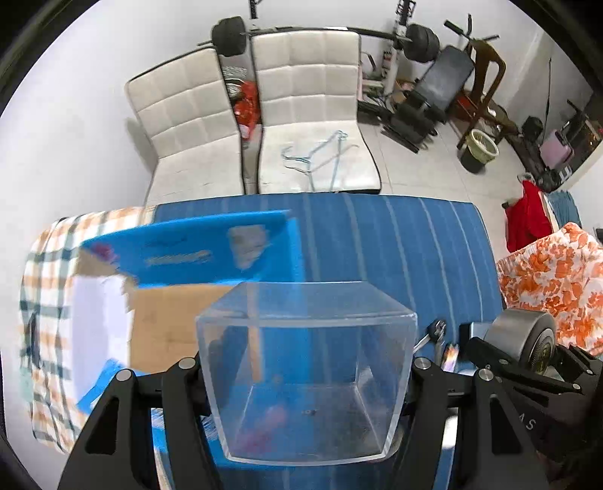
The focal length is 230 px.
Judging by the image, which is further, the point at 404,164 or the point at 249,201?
the point at 404,164

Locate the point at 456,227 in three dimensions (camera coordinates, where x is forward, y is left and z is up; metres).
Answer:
(0.342, -0.271, 0.051)

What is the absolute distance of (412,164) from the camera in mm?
1314

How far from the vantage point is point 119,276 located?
0.289m

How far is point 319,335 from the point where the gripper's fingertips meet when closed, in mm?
177

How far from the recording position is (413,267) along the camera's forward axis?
0.321m

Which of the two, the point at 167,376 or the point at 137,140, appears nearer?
the point at 167,376

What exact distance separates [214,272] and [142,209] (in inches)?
9.37

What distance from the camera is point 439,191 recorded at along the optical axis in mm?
1239

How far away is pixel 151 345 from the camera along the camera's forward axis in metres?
0.284

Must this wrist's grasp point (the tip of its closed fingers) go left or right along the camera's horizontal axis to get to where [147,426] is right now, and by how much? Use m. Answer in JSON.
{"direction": "left", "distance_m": 0.059}

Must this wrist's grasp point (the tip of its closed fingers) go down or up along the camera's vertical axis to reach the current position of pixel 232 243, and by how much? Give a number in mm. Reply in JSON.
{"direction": "up", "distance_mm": 49}

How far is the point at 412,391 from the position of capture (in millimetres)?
71

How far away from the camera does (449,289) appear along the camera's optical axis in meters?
0.307

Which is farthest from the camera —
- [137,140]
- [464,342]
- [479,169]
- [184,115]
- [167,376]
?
[479,169]

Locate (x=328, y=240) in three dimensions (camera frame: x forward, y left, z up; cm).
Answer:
(33.8, -3.8, 2.3)

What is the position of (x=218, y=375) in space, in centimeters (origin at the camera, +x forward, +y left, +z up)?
(7.6, 3.2, -4.5)

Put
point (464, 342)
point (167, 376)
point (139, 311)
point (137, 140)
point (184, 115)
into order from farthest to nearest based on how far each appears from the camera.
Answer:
point (137, 140) > point (184, 115) > point (139, 311) > point (464, 342) > point (167, 376)

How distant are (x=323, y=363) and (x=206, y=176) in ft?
2.543

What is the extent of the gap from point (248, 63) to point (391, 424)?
1939 mm

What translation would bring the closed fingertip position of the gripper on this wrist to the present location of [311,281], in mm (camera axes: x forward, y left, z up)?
(187, -12, 0)

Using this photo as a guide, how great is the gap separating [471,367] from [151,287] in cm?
52.9

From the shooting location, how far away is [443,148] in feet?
4.544

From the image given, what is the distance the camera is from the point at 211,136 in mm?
829

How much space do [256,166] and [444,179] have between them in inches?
48.52

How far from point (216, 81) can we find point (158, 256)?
74.4 cm
